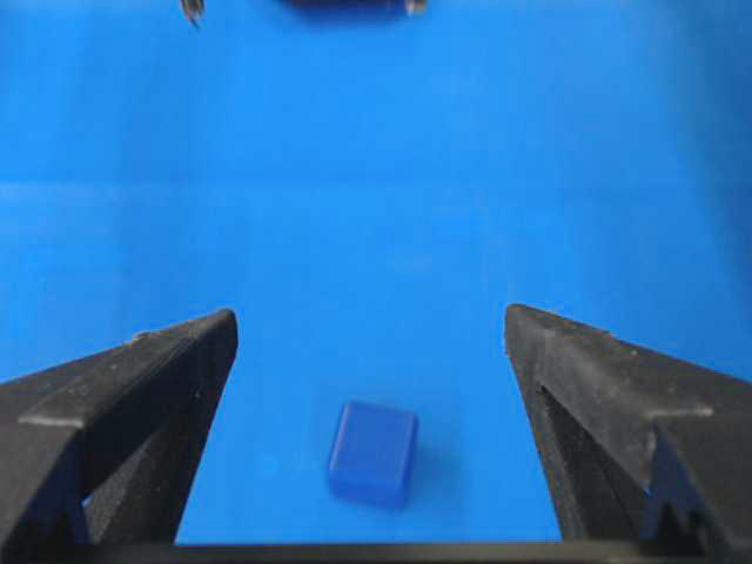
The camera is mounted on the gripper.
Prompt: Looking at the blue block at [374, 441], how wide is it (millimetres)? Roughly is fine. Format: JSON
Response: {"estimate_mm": 39}

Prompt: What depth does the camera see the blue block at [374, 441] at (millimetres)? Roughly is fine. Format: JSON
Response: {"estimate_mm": 379}

